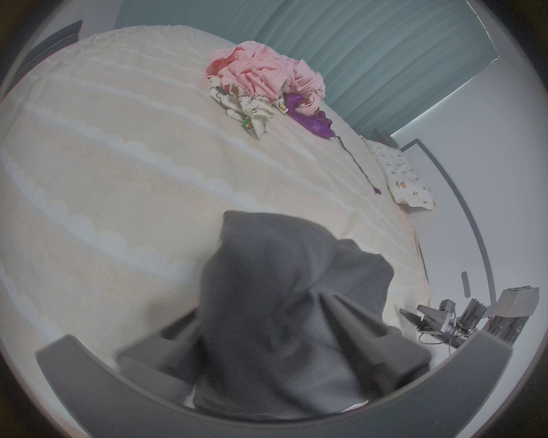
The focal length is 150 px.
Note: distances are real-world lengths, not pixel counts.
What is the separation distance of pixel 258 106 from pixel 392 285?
45.0 centimetres

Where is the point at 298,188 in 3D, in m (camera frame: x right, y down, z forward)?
(0.035, -0.042, 0.200)

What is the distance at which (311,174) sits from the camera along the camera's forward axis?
0.772 ft

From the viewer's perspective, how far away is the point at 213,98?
176mm

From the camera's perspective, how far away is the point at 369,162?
2.280 feet

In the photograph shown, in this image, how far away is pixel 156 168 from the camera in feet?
0.330

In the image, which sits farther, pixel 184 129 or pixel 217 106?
pixel 217 106

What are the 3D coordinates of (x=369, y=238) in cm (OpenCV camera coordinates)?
(20.0, 4.1, 27.6)

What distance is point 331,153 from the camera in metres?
0.351

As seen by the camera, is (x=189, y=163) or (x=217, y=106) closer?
(x=189, y=163)

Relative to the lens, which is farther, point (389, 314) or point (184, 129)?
point (389, 314)

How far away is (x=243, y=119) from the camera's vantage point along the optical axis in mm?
191

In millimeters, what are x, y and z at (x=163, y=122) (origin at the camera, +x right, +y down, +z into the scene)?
(-117, -103, 117)

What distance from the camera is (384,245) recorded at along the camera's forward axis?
0.330 m

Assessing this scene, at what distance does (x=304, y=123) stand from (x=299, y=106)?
47mm

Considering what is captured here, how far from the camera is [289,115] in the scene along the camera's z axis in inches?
12.39

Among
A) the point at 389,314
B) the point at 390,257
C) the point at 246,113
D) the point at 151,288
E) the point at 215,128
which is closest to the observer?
the point at 151,288

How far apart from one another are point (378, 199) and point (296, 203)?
1.521 feet

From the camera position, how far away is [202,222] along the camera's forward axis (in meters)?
0.109

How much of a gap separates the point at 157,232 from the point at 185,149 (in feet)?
0.280

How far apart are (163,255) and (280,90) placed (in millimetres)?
361

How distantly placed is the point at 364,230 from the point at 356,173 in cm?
22.9

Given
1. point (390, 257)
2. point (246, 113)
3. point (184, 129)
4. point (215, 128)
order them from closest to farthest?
1. point (184, 129)
2. point (215, 128)
3. point (246, 113)
4. point (390, 257)
